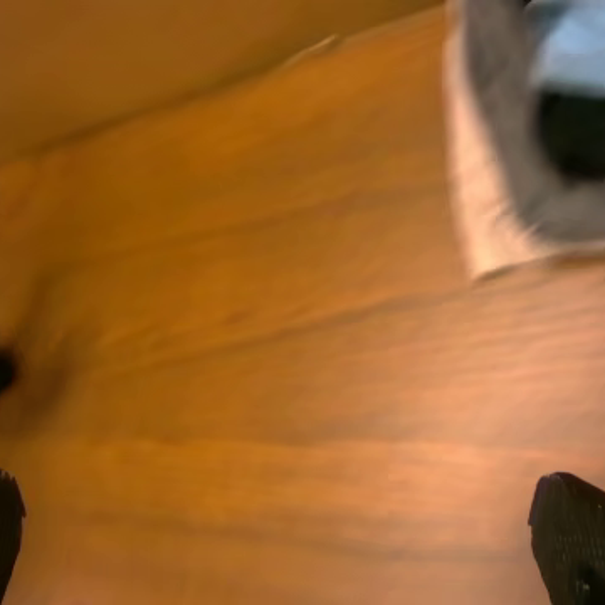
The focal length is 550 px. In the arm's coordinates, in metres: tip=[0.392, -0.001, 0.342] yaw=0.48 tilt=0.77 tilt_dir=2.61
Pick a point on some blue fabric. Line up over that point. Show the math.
Blue fabric: at (604, 36)
Going straight down, the gripper lands at: (495, 433)
Gap right in the picture ≈ 0.083 m
Gap up in the picture ≈ 0.207 m
Picture right, in the arm's axes = (cos(yaw), sin(yaw)) = (cos(0.48), sin(0.48)) = (0.887, 0.462)
Picture up, in the arm's axes = (-sin(yaw), cos(yaw)) = (-0.462, 0.887)
Move = gap right · picture right + gap up · picture up = 0.083 · (0.887, 0.462) + 0.207 · (-0.462, 0.887) = (-0.022, 0.222) m
Goal = tip + move = (0.392, -0.001) + (-0.022, 0.222) = (0.370, 0.221) m
Distance to move = √((-0.022)² + 0.222²) = 0.223 m
Already lined up (within 0.02 m)? 0.223 ≥ 0.02, so no
